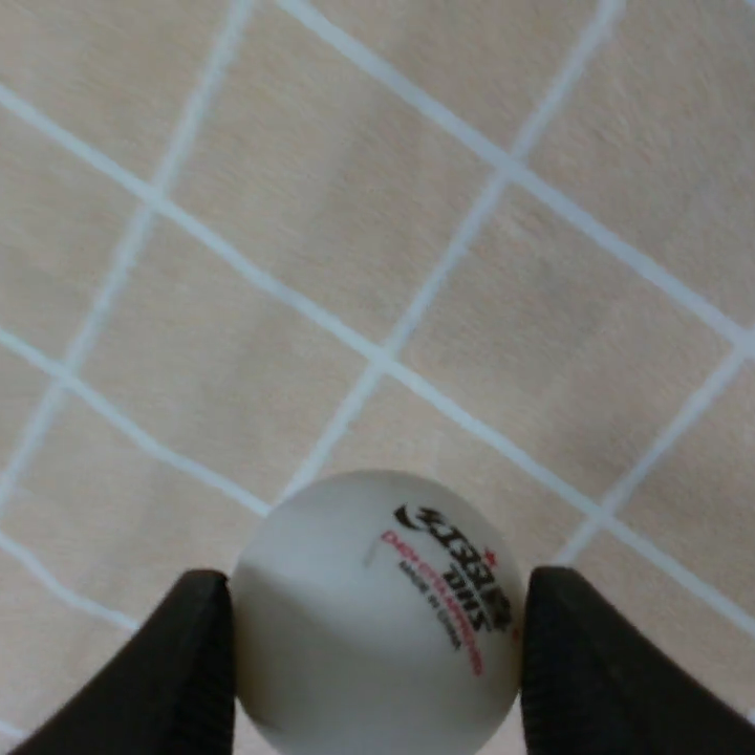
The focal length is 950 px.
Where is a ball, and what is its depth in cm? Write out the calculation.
Location: (378, 585)
Endpoints: (234, 612), (521, 612)
Size in the image = 521 - 234 = 287 px
Physical size ≈ 3.4 cm
Distance from the camera = focal length * physical size / size in the image = 950 * 3.4 / 287 = 11.3 cm
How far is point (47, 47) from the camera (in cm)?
16.0
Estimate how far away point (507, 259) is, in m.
0.162
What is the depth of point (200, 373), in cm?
17.7
